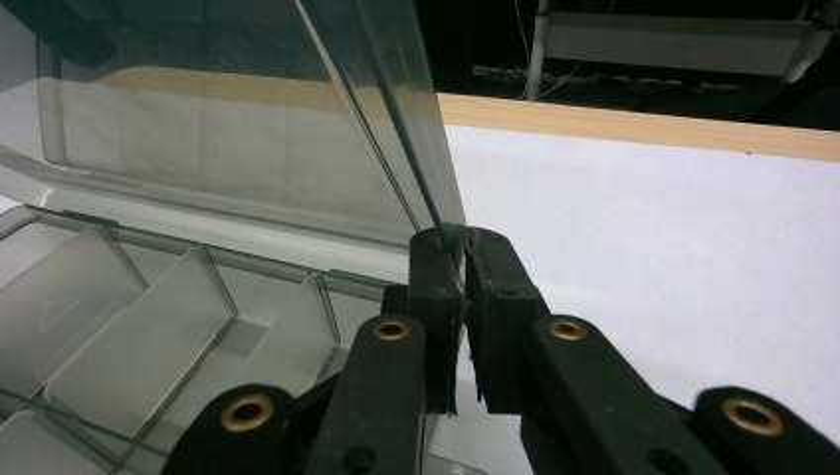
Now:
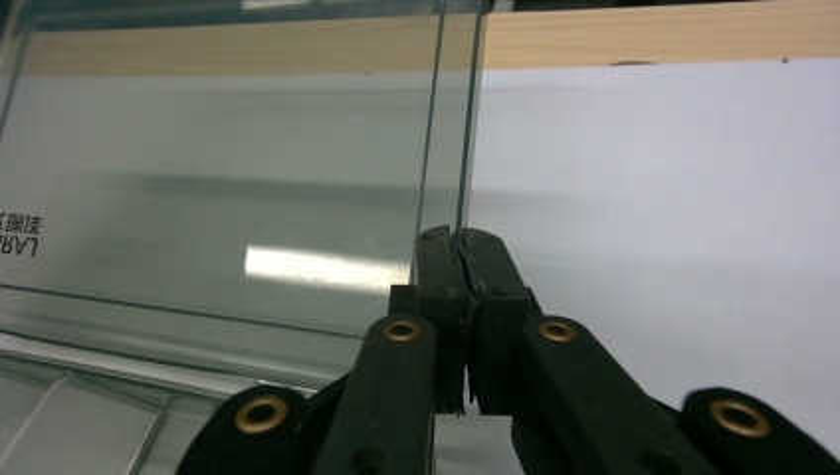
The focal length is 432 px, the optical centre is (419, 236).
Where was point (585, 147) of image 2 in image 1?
[590, 189]
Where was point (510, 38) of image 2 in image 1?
[534, 119]
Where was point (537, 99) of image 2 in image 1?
[556, 155]
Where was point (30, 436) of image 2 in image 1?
[167, 280]
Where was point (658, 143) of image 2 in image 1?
[648, 194]
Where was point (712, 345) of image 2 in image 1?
[677, 325]
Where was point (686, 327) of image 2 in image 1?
[658, 311]
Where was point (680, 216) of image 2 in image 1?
[660, 241]
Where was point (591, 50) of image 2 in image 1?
[602, 136]
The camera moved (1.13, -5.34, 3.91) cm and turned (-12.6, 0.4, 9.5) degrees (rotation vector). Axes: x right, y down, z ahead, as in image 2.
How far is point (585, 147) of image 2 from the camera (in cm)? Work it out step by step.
Same point in image 1: (590, 189)
Lens distortion: small
With the camera's turn undone = (590, 189) rotated by (12.6, -0.4, -9.5) degrees = (577, 60)
Parallax in y = 60 − 147 = -87 px
Pixels from centre = 60 − 236 = -176 px
Depth = (focal length × move down − pixels from centre × move ahead) ÷ parallax = (432 × (-5.34) − (-176) × 3.91) ÷ (-87) = (-2306.88 − (-688.16)) ÷ (-87) = -1618.72 ÷ (-87) = 18.6 cm
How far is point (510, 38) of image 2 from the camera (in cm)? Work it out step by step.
Same point in image 1: (534, 119)
Lens distortion: small
With the camera's turn undone = (534, 119) rotated by (12.6, -0.4, -9.5) degrees = (510, -10)
Parallax in y = -10 − 38 = -48 px
Pixels from centre = -10 − 236 = -246 px
Depth = (focal length × move down − pixels from centre × move ahead) ÷ parallax = (432 × (-5.34) − (-246) × 3.91) ÷ (-48) = (-2306.88 − (-961.86)) ÷ (-48) = -1345.02 ÷ (-48) = 28.0 cm
